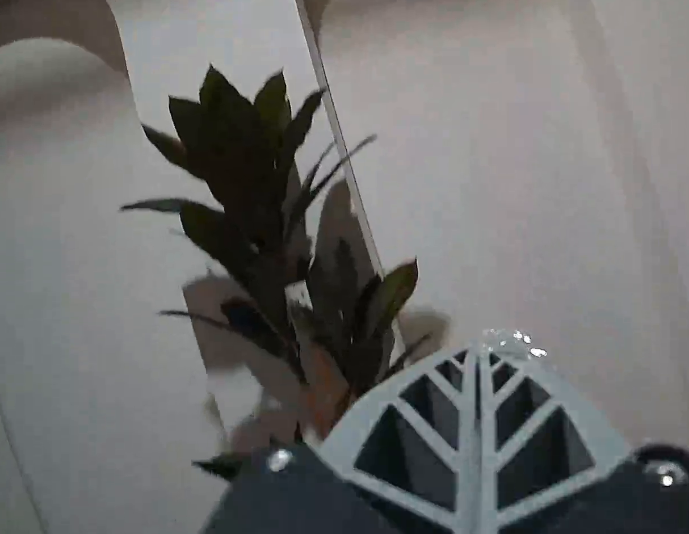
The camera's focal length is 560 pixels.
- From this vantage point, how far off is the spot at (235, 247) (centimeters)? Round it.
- I'd estimate 130 centimeters.
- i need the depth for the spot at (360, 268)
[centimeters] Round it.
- Its depth is about 147 centimeters.
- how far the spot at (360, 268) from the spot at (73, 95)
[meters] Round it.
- That's roughly 1.05 meters.
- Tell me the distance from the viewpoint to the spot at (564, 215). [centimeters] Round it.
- 158 centimeters.
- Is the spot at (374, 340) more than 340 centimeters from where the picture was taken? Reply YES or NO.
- NO
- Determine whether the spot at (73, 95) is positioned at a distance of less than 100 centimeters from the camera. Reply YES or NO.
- NO
